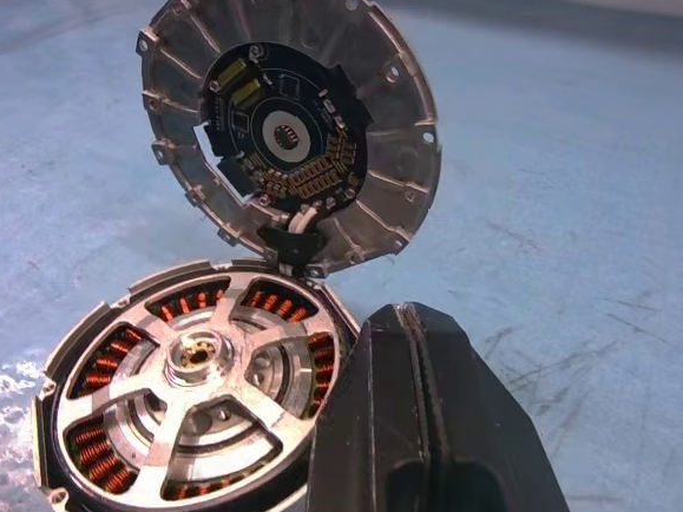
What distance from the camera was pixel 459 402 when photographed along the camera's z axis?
6.8cm

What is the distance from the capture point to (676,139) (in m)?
0.291

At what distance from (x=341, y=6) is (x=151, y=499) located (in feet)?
0.399

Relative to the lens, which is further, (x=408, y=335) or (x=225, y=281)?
(x=225, y=281)

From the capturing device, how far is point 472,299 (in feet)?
0.643

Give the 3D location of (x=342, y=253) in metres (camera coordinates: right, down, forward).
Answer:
(0.000, -0.001, 0.151)

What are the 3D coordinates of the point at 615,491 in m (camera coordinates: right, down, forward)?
(0.083, 0.071, 0.138)

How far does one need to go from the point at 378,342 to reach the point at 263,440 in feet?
0.194

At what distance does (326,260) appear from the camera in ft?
0.508

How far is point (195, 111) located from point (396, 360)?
10.1 cm

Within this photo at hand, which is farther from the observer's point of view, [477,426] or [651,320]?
[651,320]

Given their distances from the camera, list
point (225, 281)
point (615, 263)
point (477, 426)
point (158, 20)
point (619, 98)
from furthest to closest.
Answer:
point (619, 98), point (615, 263), point (225, 281), point (158, 20), point (477, 426)

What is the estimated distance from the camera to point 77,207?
0.248 meters

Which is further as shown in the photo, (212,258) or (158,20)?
(212,258)

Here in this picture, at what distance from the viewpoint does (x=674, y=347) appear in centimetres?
17.6

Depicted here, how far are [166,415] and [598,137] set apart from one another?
29.6 centimetres

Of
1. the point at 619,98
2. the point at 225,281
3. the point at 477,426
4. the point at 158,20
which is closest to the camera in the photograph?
the point at 477,426

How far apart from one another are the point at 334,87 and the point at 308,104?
0.033ft

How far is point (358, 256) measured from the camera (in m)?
0.148

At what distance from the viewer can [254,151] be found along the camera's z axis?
0.144 meters

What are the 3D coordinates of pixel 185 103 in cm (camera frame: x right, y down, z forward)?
(-4.6, -4.5, 13.8)

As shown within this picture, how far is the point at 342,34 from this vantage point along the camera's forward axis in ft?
0.359

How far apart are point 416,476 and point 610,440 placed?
4.82 inches
